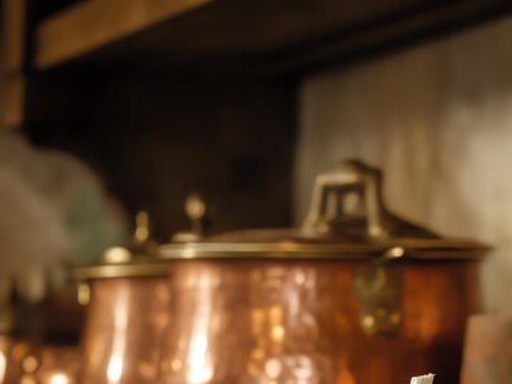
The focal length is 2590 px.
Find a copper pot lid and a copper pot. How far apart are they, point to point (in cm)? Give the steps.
Copper pot lid: pixel (338, 227), depth ≈ 153.3 cm
Copper pot: pixel (308, 346), depth ≈ 146.8 cm
Gap across the image ≈ 7.1 cm
Depth gap = 153.3 − 146.8 = 6.5 cm
Straight-line distance = √(gap across the image² + depth gap²) = √(7.1² + 6.5²) = 9.6 cm
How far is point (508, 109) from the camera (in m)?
1.797
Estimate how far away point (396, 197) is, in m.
1.945
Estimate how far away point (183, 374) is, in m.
1.502
